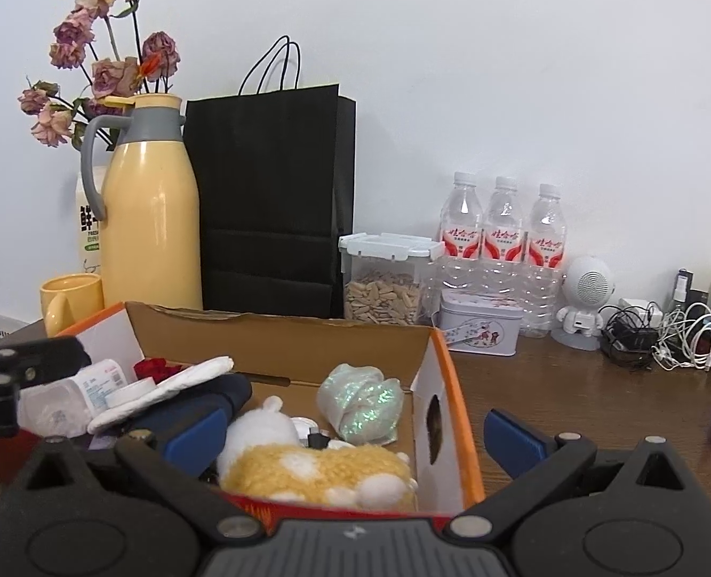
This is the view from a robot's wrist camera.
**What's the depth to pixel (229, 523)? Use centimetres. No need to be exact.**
5 cm

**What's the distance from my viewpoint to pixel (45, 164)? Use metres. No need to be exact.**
0.72 m

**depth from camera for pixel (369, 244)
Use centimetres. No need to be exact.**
48 cm

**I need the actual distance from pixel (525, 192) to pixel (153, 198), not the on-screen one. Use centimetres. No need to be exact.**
51 cm

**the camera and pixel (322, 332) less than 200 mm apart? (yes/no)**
no

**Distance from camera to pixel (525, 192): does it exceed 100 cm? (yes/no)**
no

